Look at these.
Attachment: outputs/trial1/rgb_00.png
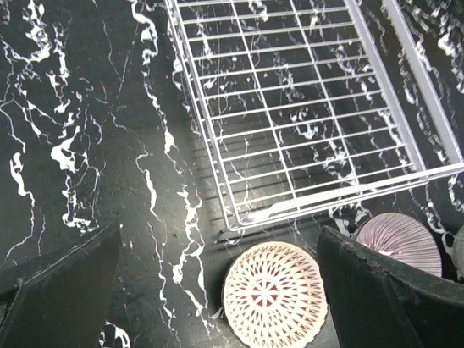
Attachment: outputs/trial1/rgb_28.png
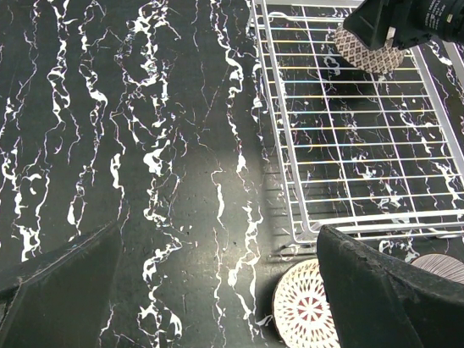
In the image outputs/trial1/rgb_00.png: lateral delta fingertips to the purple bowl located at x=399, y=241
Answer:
It's 0.221 m right.
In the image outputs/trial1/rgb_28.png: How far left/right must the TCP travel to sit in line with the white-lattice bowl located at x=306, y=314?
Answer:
About 0.105 m right.
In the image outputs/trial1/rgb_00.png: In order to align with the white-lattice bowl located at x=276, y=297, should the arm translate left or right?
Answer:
I'm going with right.
